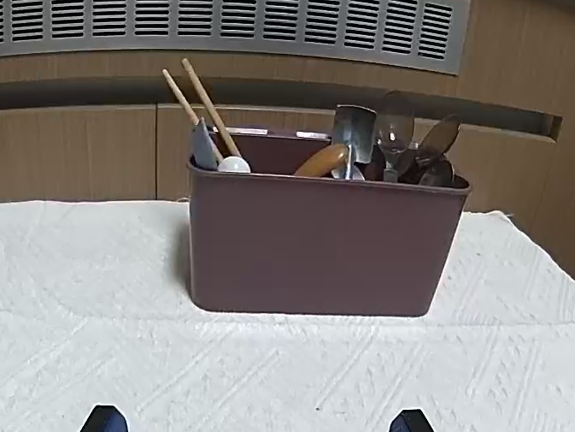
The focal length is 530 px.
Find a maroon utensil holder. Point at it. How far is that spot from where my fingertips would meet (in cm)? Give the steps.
Where the fingertips would meet: at (254, 416), depth: about 13.1 cm
Maroon utensil holder: at (279, 242), depth: about 34.1 cm
Ahead = object depth - fingertip depth = 34.1 - 13.1 = 21.0 cm
Right of the fingertips: about 1.6 cm
Down from the fingertips: about -5.8 cm
Distance = sqrt(ahead^2 + right^2 + down^2) = sqrt(21.0^2 + 1.6^2 + (-5.8)^2) = 21.8 cm
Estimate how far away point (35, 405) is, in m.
0.281
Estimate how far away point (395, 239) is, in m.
0.344
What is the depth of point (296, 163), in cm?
38.8
